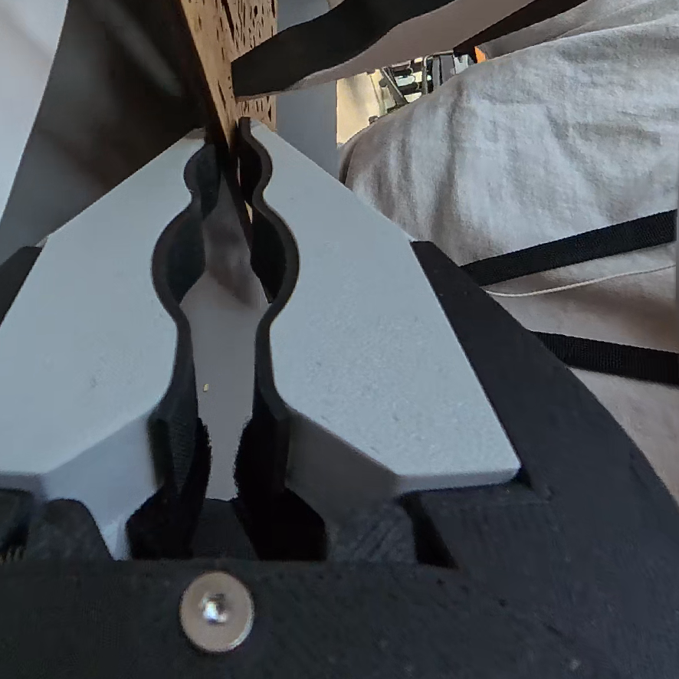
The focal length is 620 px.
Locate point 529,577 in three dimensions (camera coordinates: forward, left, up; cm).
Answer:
(6.7, -1.6, -2.0)

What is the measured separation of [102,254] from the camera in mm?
89

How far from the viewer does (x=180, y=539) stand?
0.151 meters

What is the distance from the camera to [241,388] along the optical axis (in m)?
0.214

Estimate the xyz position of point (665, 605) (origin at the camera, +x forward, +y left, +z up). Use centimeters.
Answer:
(6.7, -2.7, -2.1)

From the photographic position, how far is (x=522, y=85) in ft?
1.195

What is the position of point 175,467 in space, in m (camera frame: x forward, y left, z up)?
(0.083, 0.022, -0.015)

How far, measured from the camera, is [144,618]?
0.181 feet

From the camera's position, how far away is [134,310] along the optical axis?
0.082 meters

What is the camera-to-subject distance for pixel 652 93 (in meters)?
0.352

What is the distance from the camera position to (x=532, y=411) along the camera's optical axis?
0.259 ft

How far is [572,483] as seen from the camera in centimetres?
7.4
